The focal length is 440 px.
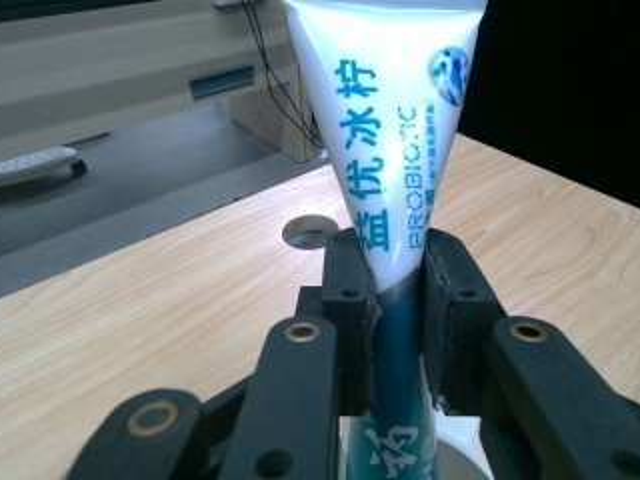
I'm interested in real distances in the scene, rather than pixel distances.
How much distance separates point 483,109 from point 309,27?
123.5cm

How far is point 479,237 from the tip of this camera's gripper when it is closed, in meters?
0.276

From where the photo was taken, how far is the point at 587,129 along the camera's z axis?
0.968 metres

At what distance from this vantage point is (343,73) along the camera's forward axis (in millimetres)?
78

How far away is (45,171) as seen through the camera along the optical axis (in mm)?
1586

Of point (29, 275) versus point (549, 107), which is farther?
point (29, 275)

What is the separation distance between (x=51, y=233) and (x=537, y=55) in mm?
1481

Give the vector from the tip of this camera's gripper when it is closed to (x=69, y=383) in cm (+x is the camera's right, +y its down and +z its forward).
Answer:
(-17.0, 8.0, 16.2)

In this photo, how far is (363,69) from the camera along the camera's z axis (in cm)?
7.7

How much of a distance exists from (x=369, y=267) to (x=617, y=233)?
1.176ft

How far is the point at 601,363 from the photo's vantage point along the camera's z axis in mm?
259

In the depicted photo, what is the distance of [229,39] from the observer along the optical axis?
1303mm

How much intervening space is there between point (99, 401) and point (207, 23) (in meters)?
1.225

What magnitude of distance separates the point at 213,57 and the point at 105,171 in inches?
27.62

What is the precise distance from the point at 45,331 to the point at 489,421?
0.321 metres

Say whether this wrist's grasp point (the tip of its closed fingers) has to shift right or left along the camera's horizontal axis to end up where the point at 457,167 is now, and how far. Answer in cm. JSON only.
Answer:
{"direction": "right", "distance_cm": 13.0}

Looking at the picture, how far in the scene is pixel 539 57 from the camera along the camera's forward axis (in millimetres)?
988

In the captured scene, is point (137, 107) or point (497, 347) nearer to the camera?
point (497, 347)

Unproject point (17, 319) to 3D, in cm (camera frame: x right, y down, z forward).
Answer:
(-21.3, 5.6, 31.8)

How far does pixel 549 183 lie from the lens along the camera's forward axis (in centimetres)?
41.9

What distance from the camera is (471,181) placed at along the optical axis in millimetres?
430

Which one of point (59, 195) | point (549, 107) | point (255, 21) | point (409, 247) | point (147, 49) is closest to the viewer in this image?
point (409, 247)

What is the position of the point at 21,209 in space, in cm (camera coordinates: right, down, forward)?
(-101.1, -10.5, 152.7)

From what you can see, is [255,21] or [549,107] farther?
[255,21]

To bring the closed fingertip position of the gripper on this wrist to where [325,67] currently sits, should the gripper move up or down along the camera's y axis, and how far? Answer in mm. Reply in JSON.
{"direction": "up", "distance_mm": 39}

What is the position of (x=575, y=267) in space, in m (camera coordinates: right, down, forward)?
(0.199, 0.021, 0.326)

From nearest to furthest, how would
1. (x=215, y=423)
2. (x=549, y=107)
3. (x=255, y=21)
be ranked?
1. (x=215, y=423)
2. (x=549, y=107)
3. (x=255, y=21)
